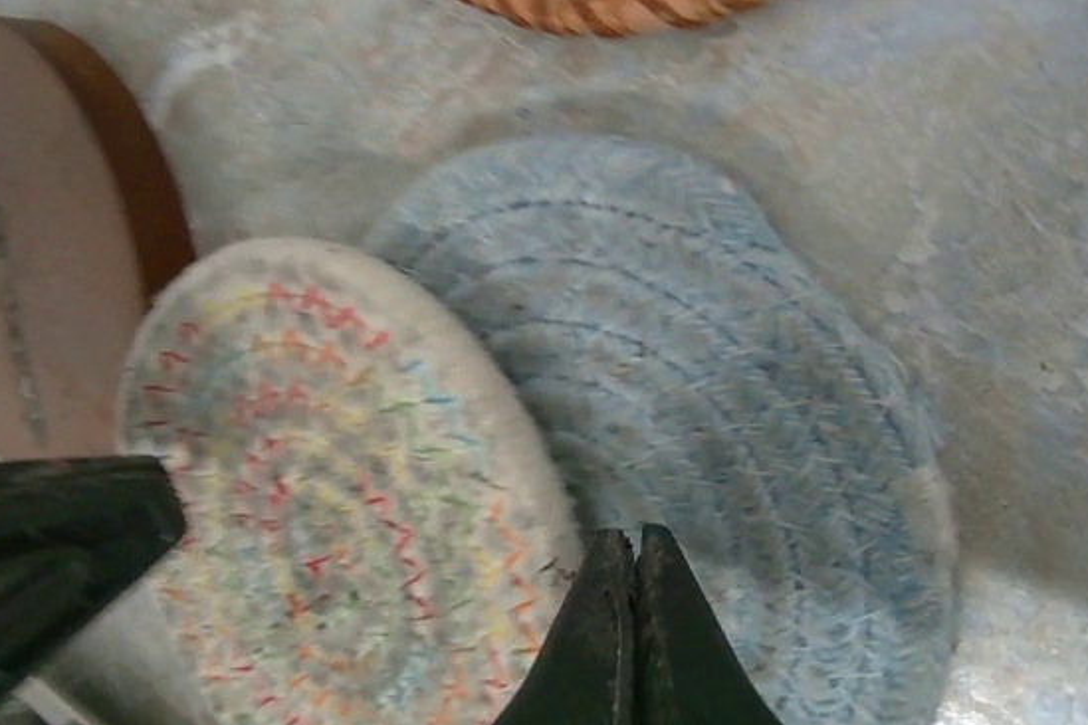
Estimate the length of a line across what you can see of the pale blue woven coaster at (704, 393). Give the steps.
True size ~ 8.5 cm
Edges: (479, 151), (945, 670)
Size in pixels = sqrt((945 - 479)**2 + (670 - 151)**2) = 698 px
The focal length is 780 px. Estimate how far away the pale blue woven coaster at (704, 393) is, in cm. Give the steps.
Depth = focal length * true size / size in pixels = 780 * 8.5 / 698 = 9.5 cm
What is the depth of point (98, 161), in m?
0.145
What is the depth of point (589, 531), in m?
0.106
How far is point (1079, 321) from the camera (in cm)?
7.5
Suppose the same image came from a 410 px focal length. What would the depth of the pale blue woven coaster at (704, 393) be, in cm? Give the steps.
Depth = focal length * true size / size in pixels = 410 * 8.5 / 698 = 5.0 cm
